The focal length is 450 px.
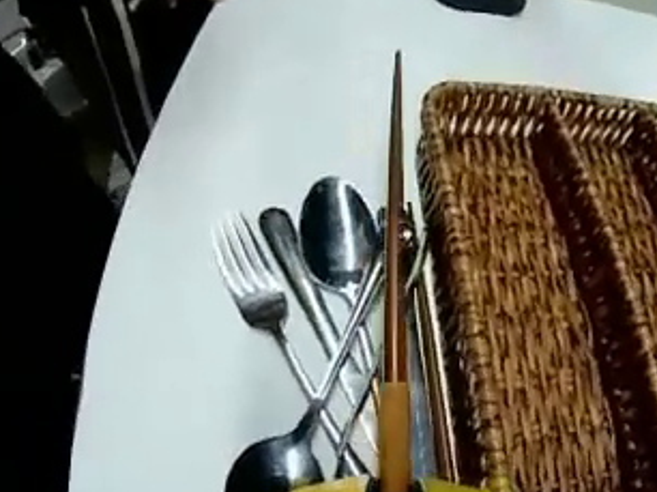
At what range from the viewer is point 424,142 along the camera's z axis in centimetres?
27.1

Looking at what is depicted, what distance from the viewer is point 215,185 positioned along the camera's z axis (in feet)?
0.973

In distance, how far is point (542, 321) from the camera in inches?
8.70

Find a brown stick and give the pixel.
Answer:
[396, 299]

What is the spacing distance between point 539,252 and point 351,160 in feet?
0.446

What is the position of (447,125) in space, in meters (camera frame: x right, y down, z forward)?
(0.078, -0.082, 0.291)

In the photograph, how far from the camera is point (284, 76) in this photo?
367 millimetres

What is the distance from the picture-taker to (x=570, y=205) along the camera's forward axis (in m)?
0.240

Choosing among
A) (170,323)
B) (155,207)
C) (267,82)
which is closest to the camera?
(170,323)

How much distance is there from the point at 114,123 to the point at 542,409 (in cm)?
57.5

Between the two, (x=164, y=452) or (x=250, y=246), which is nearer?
(x=164, y=452)

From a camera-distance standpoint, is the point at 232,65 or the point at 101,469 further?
the point at 232,65

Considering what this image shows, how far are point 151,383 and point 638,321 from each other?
245mm

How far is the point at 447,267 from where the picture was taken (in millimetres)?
208

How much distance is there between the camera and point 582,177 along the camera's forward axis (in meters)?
0.225

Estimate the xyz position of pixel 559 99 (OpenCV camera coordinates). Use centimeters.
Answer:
(15.0, -10.1, 26.4)

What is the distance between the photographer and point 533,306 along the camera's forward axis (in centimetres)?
22.7

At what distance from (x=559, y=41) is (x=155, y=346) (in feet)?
1.512
